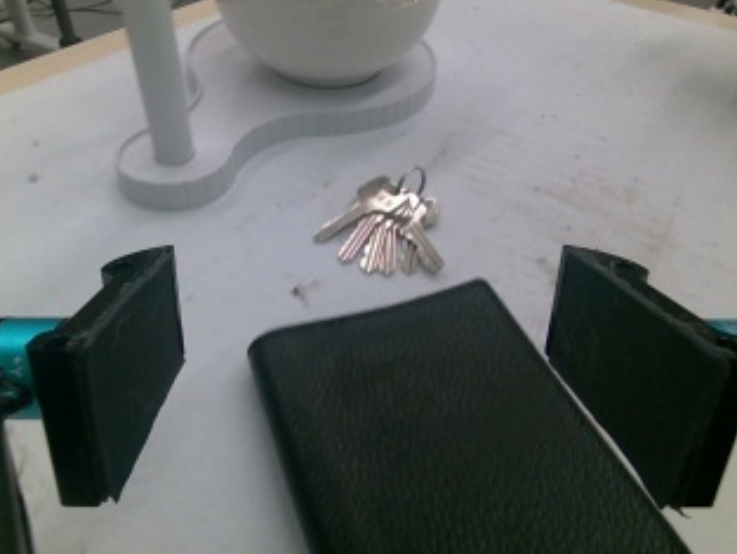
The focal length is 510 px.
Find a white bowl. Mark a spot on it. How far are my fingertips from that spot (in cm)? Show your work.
Where the fingertips would meet: pixel (366, 300), depth ≈ 11.2 cm
White bowl: pixel (328, 34), depth ≈ 26.9 cm
Forward = object depth - fingertip depth = 26.9 - 11.2 = 15.7 cm
Right of the fingertips ≈ -0.5 cm
Down from the fingertips ≈ -13.1 cm
Total distance = √(forward² + right² + down²) = √(15.7² + (-0.5)² + (-13.1)²) = 20.5 cm
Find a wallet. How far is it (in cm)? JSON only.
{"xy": [446, 453], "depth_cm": 14.8}
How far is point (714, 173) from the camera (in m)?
0.30
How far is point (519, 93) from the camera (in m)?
0.36
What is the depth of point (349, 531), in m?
0.13
